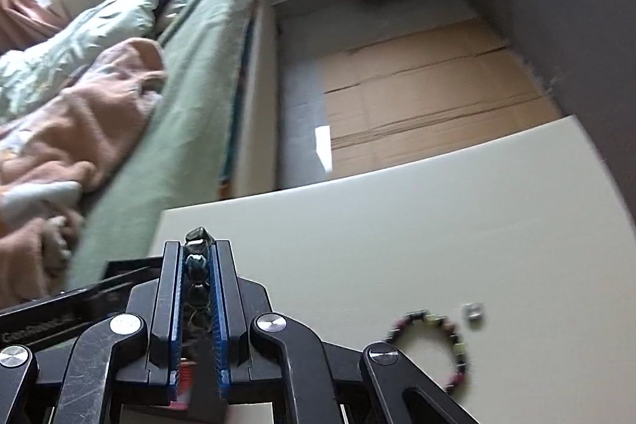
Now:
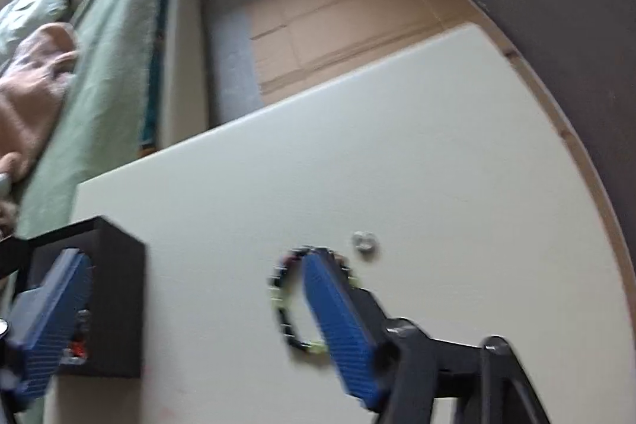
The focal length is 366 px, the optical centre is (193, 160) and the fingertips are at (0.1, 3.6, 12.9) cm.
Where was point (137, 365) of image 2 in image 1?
[222, 413]
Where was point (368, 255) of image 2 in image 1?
[477, 323]
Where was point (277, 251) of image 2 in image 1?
[390, 312]
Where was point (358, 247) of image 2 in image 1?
[468, 316]
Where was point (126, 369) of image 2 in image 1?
[211, 415]
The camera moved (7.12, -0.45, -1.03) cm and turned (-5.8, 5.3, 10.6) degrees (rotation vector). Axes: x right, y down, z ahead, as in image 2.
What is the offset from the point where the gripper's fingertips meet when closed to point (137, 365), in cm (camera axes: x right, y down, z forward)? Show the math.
Same point in image 1: (222, 413)
Lens distortion: too large to triangulate
Depth: about 23.3 cm
Right of the camera: about -4.1 cm
Down from the camera: about 14.8 cm
From the fingertips = (right, down, depth) - fingertips = (-4.1, 14.8, 23.3) - (0.1, 3.6, 12.9) = (-4.2, 11.2, 10.4) cm
Would closing now pinch that exact spot? no
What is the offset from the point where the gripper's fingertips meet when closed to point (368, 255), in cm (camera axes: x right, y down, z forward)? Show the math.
Same point in image 1: (477, 323)
Lens distortion: too large to triangulate
Depth: about 19.8 cm
Right of the camera: about 10.6 cm
Down from the camera: about 5.7 cm
From the fingertips = (right, down, depth) - fingertips = (10.6, 5.7, 19.8) - (0.1, 3.6, 12.9) = (10.5, 2.1, 6.9) cm
Would closing now pinch that exact spot? no
